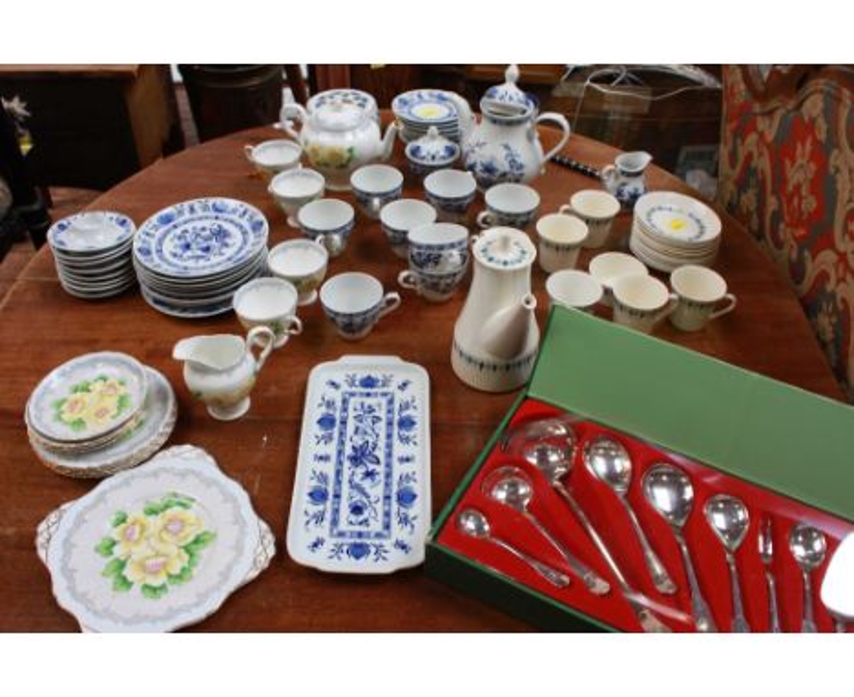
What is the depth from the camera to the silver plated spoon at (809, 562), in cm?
73.9
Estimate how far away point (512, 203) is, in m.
1.194
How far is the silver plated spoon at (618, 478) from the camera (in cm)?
81.1
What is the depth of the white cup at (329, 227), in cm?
116.1
